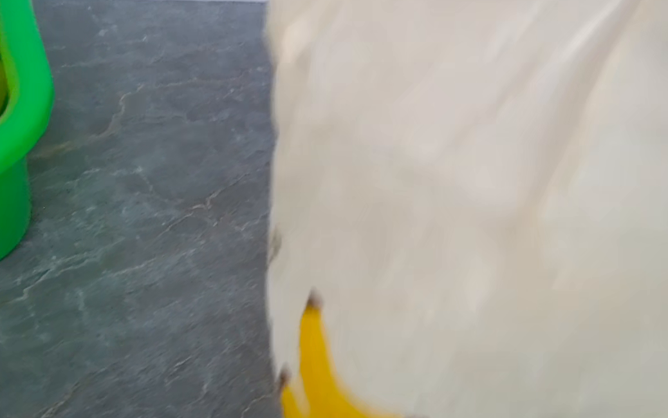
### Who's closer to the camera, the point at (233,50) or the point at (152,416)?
the point at (152,416)

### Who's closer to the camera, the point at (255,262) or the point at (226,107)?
the point at (255,262)

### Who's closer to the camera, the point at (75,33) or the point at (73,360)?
the point at (73,360)

